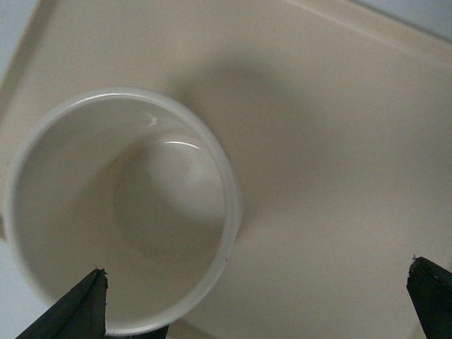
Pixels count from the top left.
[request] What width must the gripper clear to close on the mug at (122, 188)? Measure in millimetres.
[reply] 89 millimetres.
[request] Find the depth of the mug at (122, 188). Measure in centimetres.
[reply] 22.7 centimetres.
